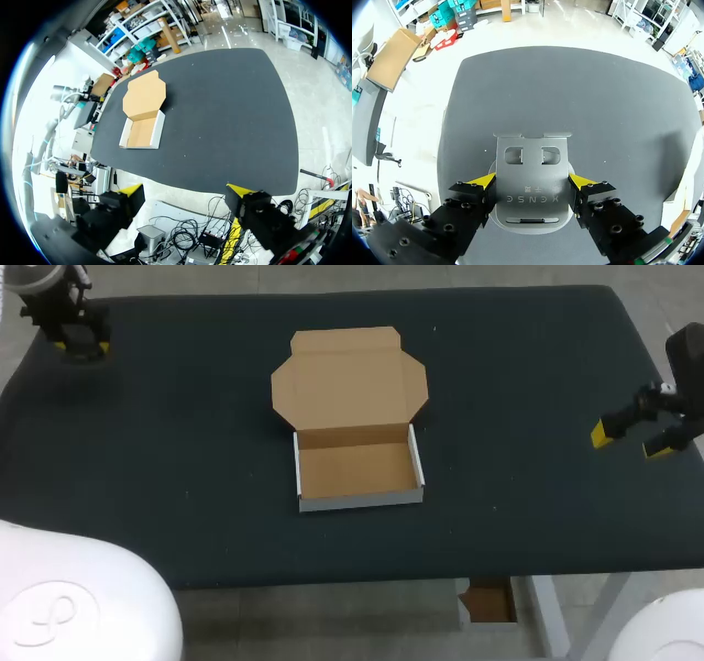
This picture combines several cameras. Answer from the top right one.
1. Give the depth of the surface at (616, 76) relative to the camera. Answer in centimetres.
Approximately 25.6 cm.
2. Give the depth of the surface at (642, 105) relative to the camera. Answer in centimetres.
Approximately 23.5 cm.
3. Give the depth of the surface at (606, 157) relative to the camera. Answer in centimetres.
Approximately 20.9 cm.
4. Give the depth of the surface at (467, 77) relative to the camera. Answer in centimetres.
Approximately 26.2 cm.
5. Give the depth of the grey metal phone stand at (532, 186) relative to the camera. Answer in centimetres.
Approximately 9.8 cm.
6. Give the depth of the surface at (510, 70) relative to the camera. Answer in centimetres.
Approximately 26.2 cm.
